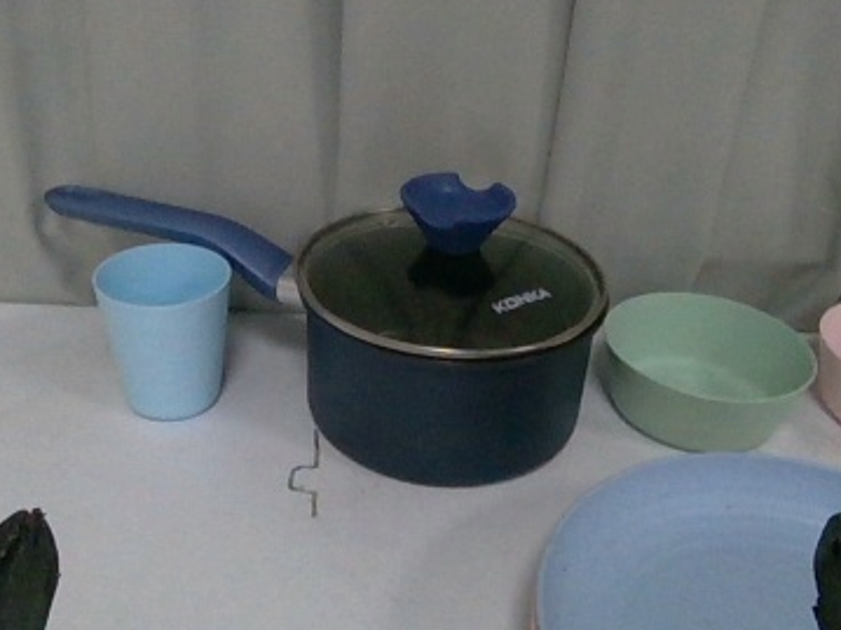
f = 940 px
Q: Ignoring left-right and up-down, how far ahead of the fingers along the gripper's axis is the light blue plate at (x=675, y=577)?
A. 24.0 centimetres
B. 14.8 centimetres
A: A. 24.0 centimetres
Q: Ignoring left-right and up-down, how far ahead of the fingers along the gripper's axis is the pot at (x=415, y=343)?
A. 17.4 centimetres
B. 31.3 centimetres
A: B. 31.3 centimetres
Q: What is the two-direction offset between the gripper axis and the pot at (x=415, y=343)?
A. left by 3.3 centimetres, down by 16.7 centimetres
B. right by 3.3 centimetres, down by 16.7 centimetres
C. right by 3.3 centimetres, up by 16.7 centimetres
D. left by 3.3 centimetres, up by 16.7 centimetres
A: B. right by 3.3 centimetres, down by 16.7 centimetres
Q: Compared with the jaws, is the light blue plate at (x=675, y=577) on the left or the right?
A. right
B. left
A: A. right
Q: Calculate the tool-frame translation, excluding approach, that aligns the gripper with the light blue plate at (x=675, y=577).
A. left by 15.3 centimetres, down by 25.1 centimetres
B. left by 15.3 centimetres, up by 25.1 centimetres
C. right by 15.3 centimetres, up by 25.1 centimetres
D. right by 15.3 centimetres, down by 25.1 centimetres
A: D. right by 15.3 centimetres, down by 25.1 centimetres
